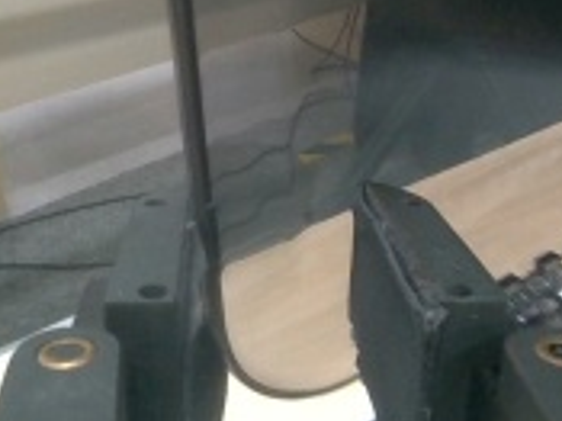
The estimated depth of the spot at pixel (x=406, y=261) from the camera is 8.9 centimetres.
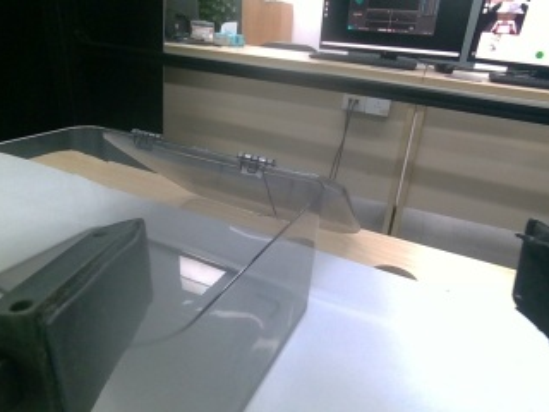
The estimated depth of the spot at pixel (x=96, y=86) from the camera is 138.1 centimetres.
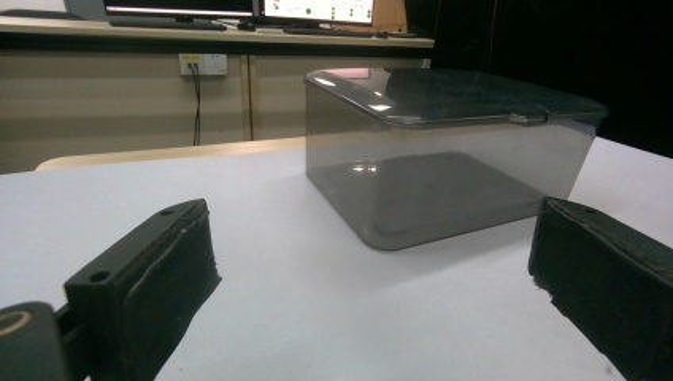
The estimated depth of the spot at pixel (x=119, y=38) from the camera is 114.4 centimetres.
